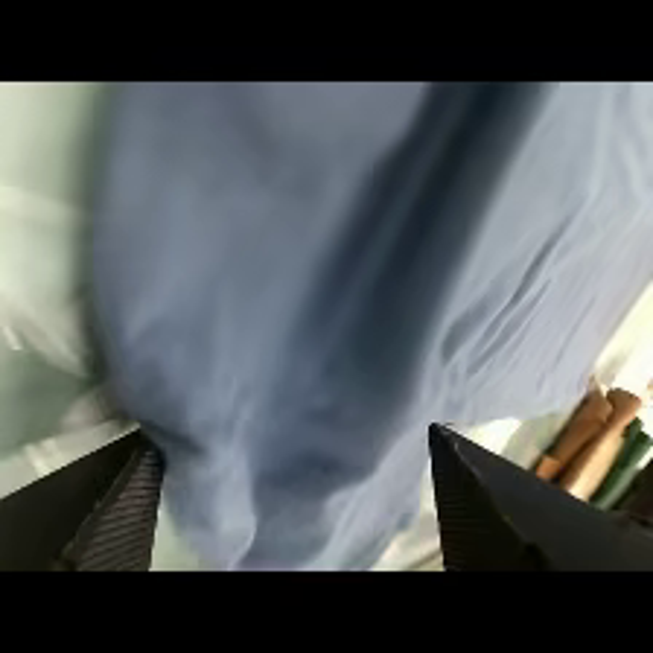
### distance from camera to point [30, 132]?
Roughly 4.0 in from the viewpoint.

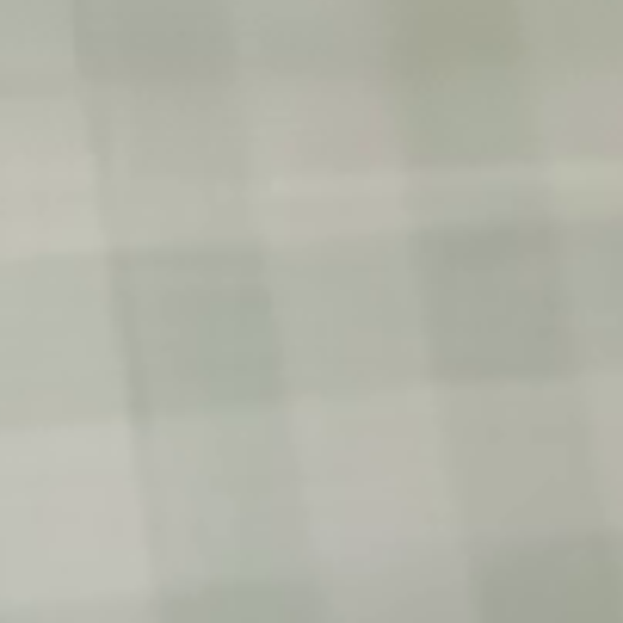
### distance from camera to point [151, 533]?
Roughly 13.0 in from the viewpoint.

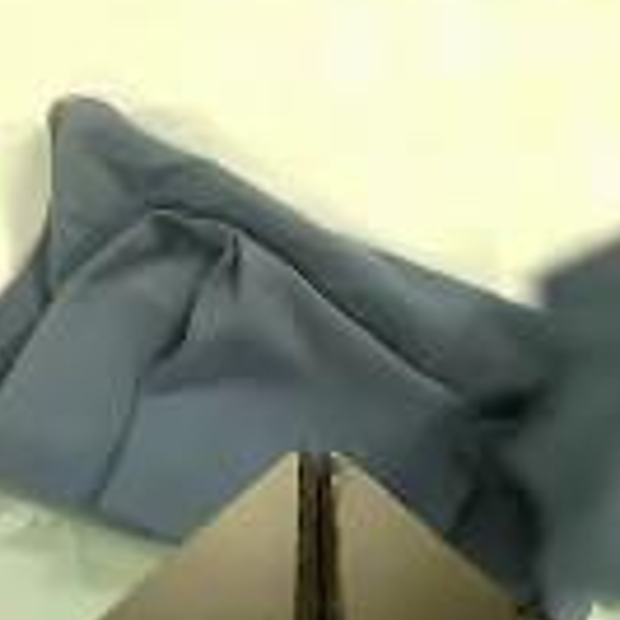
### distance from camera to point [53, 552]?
Roughly 18.6 in from the viewpoint.

